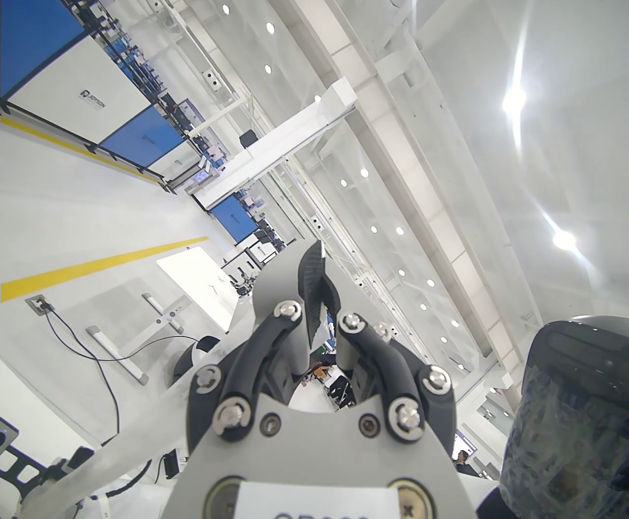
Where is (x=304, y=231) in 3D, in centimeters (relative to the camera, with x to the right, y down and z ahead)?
(-70.7, -121.7, 1015.3)

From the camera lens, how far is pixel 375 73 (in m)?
6.96

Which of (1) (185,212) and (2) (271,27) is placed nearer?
(1) (185,212)

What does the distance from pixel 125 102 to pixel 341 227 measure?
841.7 centimetres

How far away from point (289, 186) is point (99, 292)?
918.1cm

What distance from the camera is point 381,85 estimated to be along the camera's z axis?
277.64 inches

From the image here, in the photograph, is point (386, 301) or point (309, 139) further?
point (386, 301)

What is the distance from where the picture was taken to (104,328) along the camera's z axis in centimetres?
148.3

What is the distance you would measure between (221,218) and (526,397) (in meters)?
8.17

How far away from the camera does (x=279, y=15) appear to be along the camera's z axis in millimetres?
7027

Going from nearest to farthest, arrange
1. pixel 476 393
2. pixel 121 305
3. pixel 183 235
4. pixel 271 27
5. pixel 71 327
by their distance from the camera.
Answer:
pixel 71 327
pixel 121 305
pixel 183 235
pixel 271 27
pixel 476 393

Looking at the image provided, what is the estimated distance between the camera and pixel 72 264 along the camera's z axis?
159.1 centimetres

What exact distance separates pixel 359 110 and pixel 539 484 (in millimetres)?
8511

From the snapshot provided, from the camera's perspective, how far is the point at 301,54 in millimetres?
7572

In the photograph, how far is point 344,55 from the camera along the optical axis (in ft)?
22.27

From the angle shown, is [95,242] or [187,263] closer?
[187,263]

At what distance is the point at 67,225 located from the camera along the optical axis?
5.809 feet

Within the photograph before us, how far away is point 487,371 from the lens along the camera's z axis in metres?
8.59

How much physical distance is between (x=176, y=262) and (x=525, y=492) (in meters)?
1.76

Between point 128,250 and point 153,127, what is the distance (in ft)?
7.59

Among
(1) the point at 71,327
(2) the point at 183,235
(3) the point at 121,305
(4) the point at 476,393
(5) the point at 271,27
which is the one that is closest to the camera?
(1) the point at 71,327

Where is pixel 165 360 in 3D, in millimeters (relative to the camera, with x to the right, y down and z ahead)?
(-1224, 790, 1785)

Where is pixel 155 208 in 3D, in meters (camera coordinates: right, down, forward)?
(-2.761, -0.841, 3.782)
